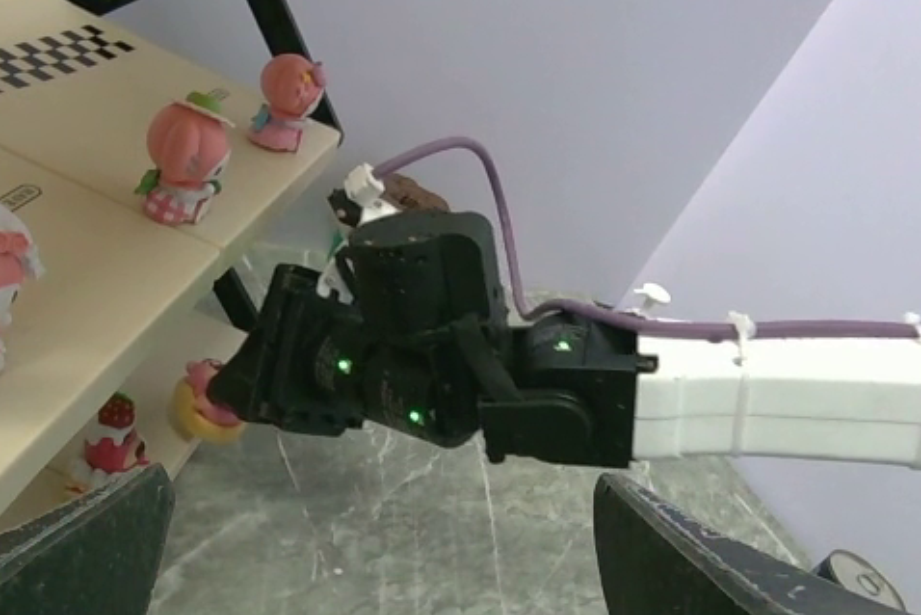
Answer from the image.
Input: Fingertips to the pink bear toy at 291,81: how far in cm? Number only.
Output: 38.7
